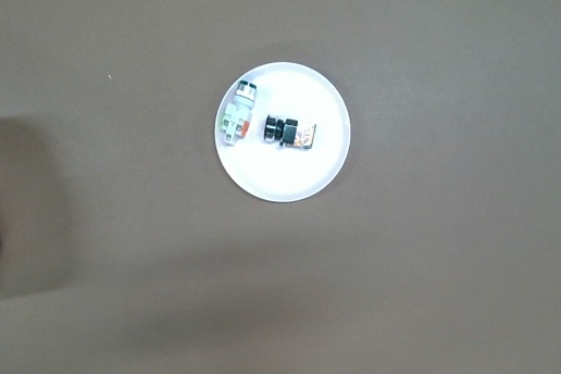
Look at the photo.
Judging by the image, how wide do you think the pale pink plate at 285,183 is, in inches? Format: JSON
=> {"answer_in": 7.3}
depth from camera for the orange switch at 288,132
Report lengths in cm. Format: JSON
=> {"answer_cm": 57.2}
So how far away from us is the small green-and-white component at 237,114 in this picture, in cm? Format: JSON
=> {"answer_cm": 55.1}
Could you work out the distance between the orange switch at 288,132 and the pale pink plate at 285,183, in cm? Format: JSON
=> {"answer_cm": 7.1}
